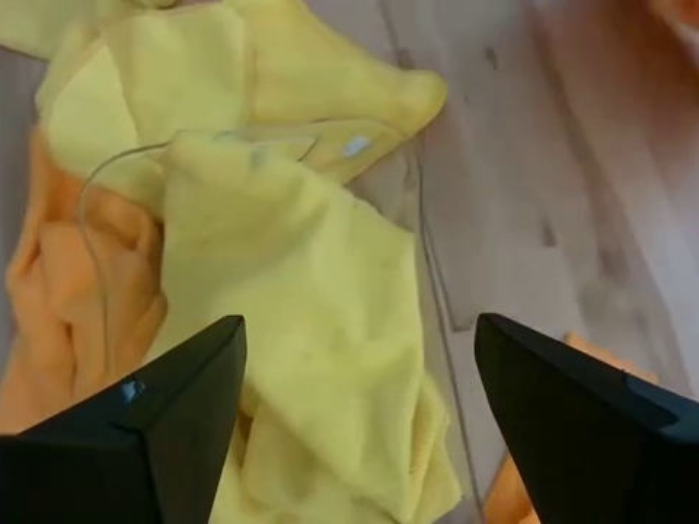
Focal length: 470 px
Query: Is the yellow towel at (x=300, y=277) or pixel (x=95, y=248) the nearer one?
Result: The yellow towel at (x=300, y=277)
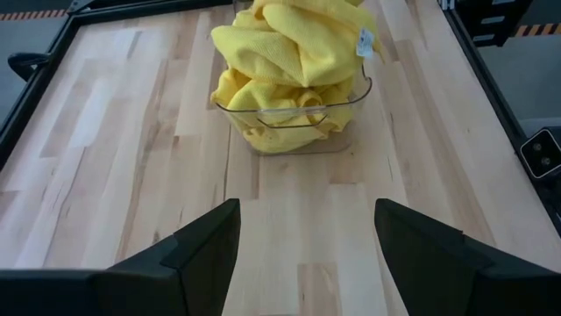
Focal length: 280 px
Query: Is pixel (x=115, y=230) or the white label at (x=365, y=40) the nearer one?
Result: The white label at (x=365, y=40)
